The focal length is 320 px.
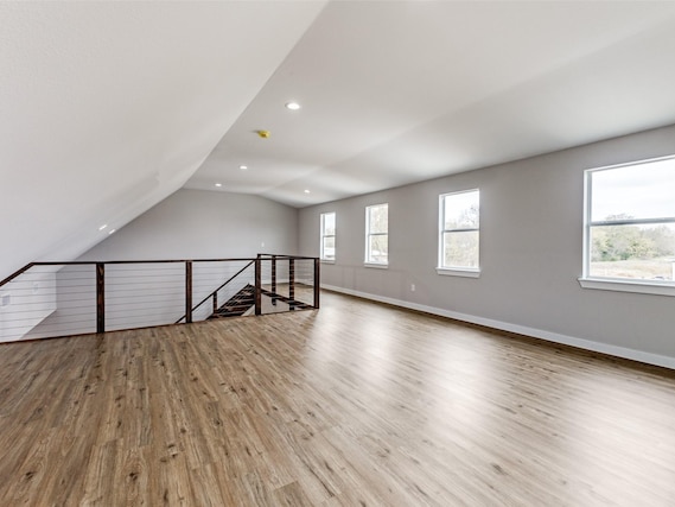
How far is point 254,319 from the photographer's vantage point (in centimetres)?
487

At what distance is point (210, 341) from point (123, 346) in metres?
0.91

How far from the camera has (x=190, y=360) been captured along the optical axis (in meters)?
3.19

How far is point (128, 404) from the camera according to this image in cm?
230

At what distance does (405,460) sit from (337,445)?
387mm

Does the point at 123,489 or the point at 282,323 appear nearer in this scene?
the point at 123,489

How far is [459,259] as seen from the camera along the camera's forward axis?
5175mm

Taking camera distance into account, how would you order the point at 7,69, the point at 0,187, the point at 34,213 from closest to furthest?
the point at 7,69 → the point at 0,187 → the point at 34,213

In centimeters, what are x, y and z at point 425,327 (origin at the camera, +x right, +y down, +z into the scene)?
(124, 105, 464)

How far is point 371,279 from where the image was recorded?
6893 millimetres

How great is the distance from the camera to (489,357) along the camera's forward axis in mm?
3405

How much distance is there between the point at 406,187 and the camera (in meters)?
6.05

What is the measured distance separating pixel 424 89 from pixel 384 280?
4179 millimetres

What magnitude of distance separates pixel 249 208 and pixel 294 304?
4.15 meters

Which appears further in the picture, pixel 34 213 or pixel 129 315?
pixel 129 315

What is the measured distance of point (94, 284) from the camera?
23.1 feet

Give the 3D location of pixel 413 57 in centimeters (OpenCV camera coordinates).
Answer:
(56, -145, 241)

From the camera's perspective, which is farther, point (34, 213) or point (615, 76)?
point (615, 76)

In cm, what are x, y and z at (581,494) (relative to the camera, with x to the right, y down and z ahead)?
(116, 114, 156)

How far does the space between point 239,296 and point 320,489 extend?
22.2ft

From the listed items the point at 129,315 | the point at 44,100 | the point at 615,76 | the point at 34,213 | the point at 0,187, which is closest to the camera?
the point at 44,100

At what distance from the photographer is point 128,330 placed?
4172 mm

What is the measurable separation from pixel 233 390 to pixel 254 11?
2517 mm
